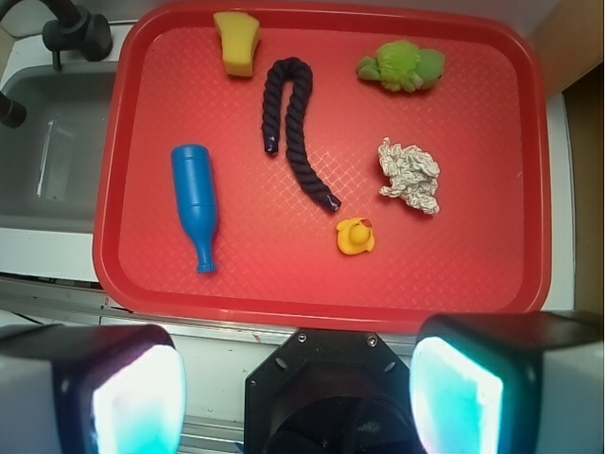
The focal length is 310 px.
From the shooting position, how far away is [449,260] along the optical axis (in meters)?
0.289

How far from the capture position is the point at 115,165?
0.296m

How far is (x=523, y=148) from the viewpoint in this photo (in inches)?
11.68

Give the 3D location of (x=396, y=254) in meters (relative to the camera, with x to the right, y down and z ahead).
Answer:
(0.102, 0.022, 0.291)

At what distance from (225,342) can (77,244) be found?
180 mm

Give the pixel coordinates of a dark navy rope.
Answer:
[291,124]

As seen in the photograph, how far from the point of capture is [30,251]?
0.307 meters

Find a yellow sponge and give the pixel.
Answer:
(237, 40)

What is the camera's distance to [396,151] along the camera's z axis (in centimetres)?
27.6

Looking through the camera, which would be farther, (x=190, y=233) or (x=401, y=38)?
(x=401, y=38)

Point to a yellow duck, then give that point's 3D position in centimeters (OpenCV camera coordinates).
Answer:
[356, 237], at (6.2, 0.6, 27.7)

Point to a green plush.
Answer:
(402, 66)

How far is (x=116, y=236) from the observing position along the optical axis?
0.298 m

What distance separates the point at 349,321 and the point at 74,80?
385 millimetres

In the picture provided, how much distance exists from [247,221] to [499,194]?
0.247 meters

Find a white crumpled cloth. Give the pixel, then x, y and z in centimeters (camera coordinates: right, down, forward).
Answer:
(411, 176), at (10.5, -4.6, 26.0)

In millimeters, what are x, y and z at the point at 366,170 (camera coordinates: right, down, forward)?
(76, -58, 299)

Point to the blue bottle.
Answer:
(196, 204)

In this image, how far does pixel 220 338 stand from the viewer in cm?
29.1

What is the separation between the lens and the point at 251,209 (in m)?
0.298

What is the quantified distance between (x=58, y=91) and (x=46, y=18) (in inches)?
3.64
